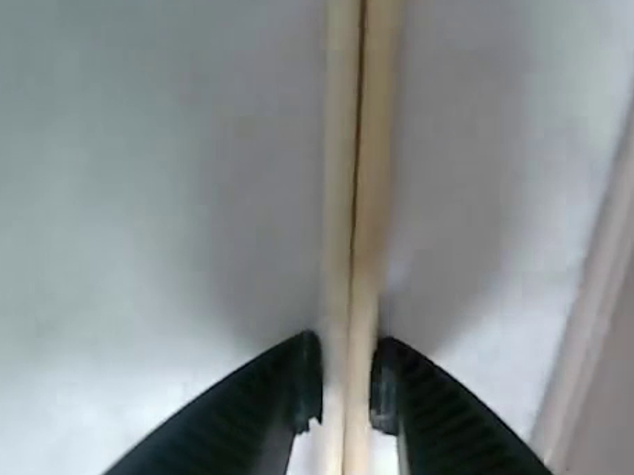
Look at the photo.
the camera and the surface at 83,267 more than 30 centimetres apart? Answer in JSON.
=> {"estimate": false}
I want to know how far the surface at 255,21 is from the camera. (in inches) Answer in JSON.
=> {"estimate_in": 4.4}
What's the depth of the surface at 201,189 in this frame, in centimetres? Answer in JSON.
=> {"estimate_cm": 12.3}
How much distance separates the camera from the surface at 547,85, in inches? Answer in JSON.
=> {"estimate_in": 4.5}
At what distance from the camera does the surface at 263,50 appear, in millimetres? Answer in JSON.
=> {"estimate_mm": 114}
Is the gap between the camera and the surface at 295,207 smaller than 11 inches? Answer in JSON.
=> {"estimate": true}
